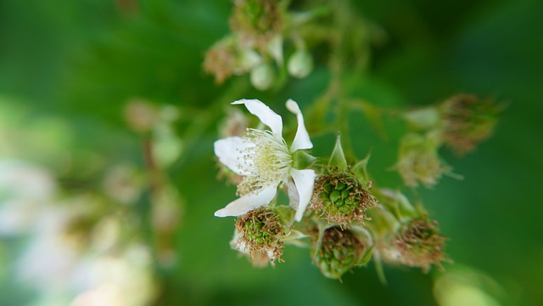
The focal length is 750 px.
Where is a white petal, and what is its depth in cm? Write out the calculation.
Position in the image: (249, 202)
Opposite edges: (215, 216), (277, 189)
Apparent size = sqrt((277 - 215)^2 + (216 - 189)^2) = 68 px
Physical size ≈ 1.5 cm
Distance = focal length * physical size / apparent size = 750 * 1.5 / 68 = 16.5 cm
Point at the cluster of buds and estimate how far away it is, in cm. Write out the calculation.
Position in the image: (328, 196)
Opposite edges: (221, 168), (435, 222)
Apparent size = sqrt((435 - 221)^2 + (222 - 168)^2) = 221 px
Physical size ≈ 5.1 cm
Distance = focal length * physical size / apparent size = 750 * 5.1 / 221 = 17.3 cm
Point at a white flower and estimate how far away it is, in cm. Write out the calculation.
Position in the image: (265, 161)
Opposite edges: (263, 205), (269, 108)
Apparent size = sqrt((269 - 263)^2 + (205 - 108)^2) = 97 px
Physical size ≈ 2.3 cm
Distance = focal length * physical size / apparent size = 750 * 2.3 / 97 = 17.8 cm
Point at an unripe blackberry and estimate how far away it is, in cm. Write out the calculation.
Position in the image: (342, 198)
Opposite edges: (313, 189), (375, 206)
Apparent size = sqrt((375 - 313)^2 + (206 - 189)^2) = 64 px
Physical size ≈ 1.4 cm
Distance = focal length * physical size / apparent size = 750 * 1.4 / 64 = 16.4 cm
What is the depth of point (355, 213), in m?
0.16
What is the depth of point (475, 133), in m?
0.21
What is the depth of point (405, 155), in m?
0.19
